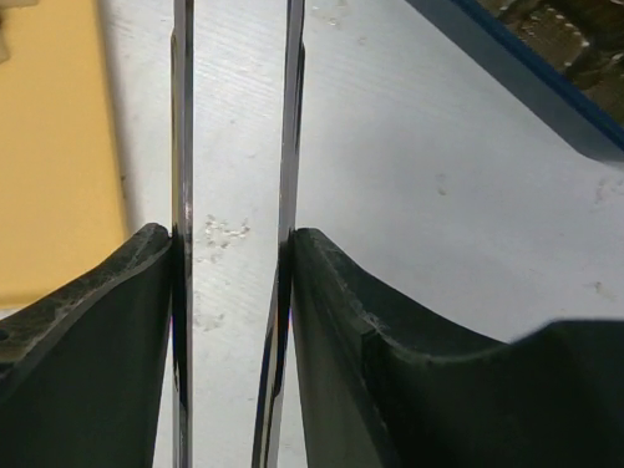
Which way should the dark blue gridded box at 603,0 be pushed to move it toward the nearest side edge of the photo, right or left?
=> right
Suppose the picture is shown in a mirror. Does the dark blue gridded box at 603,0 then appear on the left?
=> yes
